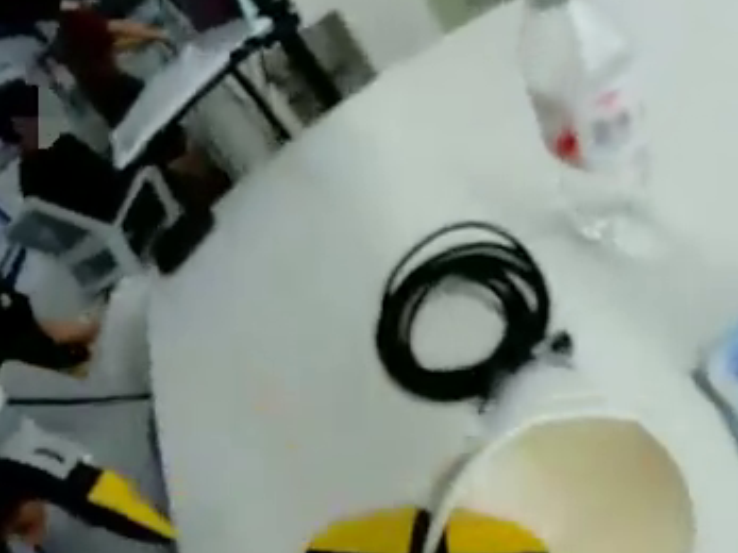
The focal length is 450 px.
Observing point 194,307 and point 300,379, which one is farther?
point 194,307

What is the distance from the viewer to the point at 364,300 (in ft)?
1.068

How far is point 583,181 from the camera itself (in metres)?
0.218

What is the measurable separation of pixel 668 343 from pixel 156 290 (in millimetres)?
537

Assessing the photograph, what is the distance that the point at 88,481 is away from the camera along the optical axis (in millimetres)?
173

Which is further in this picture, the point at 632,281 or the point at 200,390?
the point at 200,390

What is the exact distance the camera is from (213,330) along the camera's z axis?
1.319 feet

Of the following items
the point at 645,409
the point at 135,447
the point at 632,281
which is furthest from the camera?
the point at 135,447

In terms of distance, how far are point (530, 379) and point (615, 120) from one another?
143mm

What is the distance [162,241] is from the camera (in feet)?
1.777

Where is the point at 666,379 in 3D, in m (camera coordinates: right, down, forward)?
(0.148, 0.050, 0.186)

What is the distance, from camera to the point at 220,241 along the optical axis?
50.4 centimetres

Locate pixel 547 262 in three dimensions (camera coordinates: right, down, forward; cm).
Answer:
(11.1, -1.0, 26.7)

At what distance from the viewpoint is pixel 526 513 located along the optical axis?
10.3 cm

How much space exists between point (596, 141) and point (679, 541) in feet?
0.587

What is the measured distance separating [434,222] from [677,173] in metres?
0.185

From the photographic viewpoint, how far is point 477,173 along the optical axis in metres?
0.351

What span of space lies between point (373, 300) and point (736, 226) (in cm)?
25.2

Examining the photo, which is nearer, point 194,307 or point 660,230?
point 660,230

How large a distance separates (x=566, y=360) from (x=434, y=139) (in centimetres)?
26.1

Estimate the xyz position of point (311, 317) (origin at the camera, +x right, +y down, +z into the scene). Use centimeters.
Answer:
(-4.4, 3.1, 34.3)

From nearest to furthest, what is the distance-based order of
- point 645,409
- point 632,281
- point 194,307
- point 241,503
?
point 645,409, point 632,281, point 241,503, point 194,307

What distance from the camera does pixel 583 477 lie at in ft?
0.328
